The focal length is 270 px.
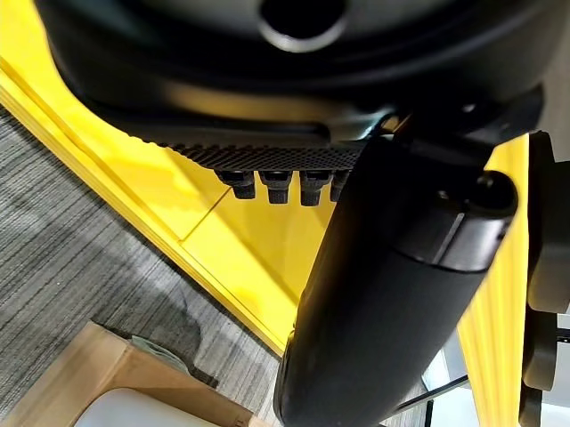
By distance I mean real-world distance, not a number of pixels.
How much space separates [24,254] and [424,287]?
567 mm

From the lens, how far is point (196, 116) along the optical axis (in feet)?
0.204

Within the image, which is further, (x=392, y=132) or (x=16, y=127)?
(x=16, y=127)

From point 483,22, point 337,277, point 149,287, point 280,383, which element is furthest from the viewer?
point 149,287

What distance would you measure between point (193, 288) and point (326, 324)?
618mm

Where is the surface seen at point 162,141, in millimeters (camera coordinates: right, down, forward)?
(-36, -23, 73)

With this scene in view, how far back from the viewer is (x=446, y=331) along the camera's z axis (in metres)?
0.071

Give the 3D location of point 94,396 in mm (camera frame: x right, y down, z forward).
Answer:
(-252, 211, 345)

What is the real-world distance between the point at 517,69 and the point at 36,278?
1.949ft

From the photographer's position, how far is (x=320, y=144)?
69 millimetres

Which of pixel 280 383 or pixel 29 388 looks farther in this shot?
pixel 29 388

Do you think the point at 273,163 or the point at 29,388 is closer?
the point at 273,163

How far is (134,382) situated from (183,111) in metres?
0.429

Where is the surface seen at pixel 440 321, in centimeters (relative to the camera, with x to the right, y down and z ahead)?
(3.6, 2.3, 6.8)

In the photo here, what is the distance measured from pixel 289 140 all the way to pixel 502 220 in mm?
49

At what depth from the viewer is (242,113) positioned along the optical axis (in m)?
0.060

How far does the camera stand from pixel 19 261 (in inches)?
16.20

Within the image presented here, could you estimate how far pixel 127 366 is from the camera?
37.4cm

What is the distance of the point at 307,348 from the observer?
81 millimetres

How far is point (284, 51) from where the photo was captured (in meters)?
0.049

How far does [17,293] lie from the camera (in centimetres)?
41.0

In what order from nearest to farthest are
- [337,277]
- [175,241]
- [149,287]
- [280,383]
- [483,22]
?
[483,22]
[337,277]
[280,383]
[175,241]
[149,287]

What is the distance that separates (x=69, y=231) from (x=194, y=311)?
29.2cm
